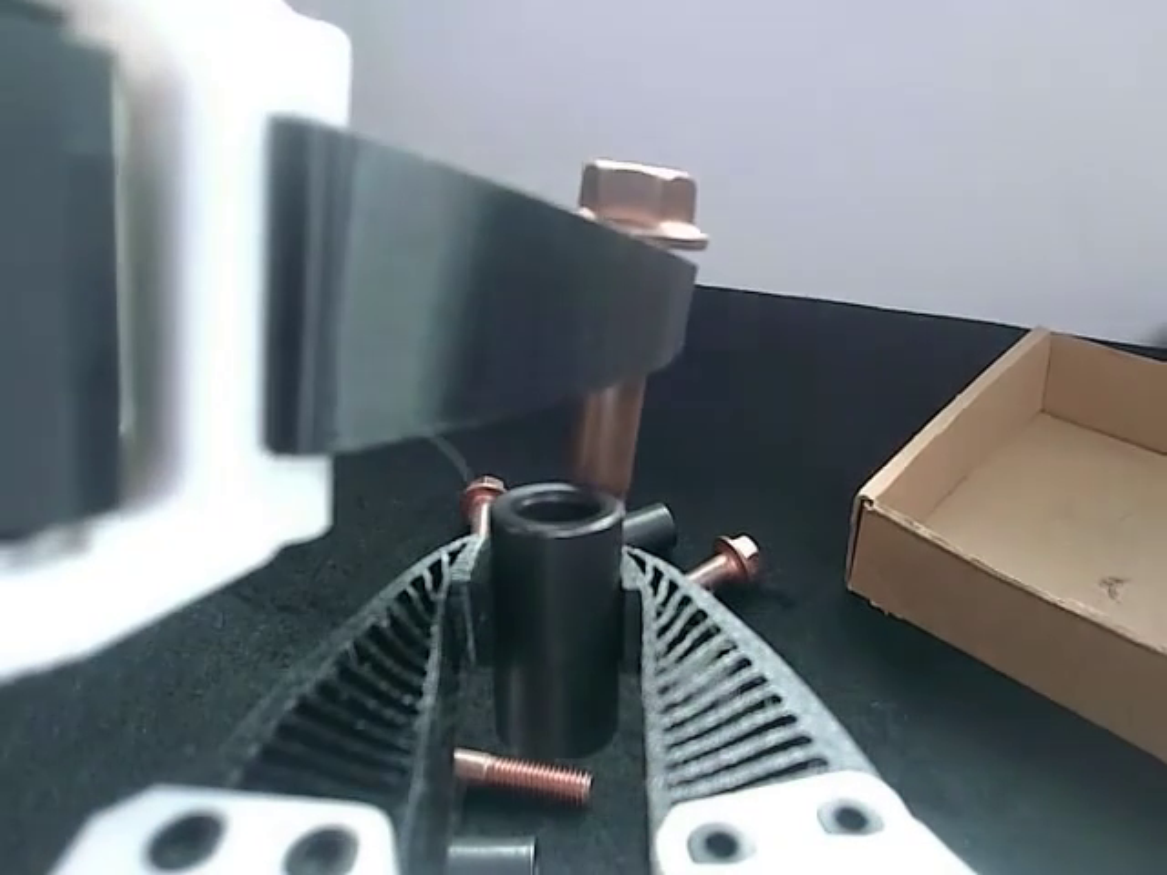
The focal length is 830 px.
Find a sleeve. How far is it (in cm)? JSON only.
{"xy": [551, 622], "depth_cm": 11.7}
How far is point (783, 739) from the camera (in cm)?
8.8
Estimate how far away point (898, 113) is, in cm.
40.3
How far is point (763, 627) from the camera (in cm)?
27.3
